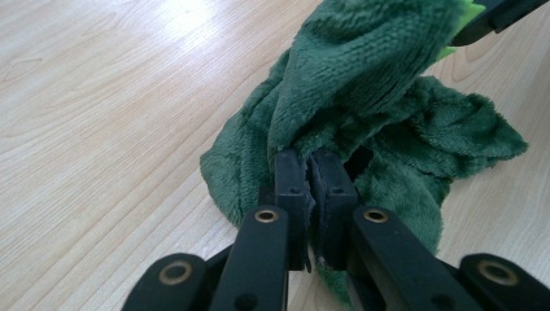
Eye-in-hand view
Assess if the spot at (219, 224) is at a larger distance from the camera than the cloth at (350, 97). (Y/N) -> Y
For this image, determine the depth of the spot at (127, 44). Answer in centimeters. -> 23.7 cm.
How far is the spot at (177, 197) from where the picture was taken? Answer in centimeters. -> Depth: 17.5 cm.
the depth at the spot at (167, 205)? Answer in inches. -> That's 6.8 in.
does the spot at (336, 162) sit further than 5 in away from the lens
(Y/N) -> N
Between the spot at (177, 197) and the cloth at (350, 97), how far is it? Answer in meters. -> That's roughly 0.125 m.
